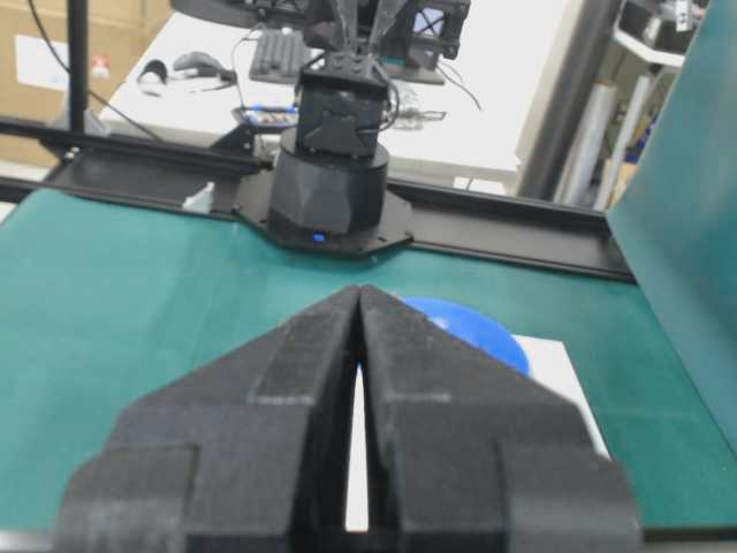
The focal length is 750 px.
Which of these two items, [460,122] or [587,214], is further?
[460,122]

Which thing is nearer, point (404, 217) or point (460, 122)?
point (404, 217)

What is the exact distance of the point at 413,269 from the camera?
0.760 meters

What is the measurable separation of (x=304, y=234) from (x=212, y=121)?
365 millimetres

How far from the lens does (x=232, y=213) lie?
78.1 cm

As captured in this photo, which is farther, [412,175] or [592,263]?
[412,175]

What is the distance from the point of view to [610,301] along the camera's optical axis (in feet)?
2.493

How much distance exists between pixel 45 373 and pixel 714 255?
55.4 centimetres

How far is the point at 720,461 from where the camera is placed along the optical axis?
57.4cm

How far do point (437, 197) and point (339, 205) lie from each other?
0.653 feet

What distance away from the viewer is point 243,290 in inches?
26.72

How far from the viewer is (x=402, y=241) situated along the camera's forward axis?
783 mm

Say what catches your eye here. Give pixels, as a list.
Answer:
- large gear [472,334]

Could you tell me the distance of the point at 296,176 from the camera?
0.727m

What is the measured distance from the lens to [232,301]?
662mm

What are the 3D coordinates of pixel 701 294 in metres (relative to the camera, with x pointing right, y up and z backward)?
(0.300, -0.006, -0.665)

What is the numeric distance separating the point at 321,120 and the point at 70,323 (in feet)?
0.942

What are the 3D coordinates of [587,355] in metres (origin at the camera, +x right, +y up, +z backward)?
(0.200, -0.061, -0.670)
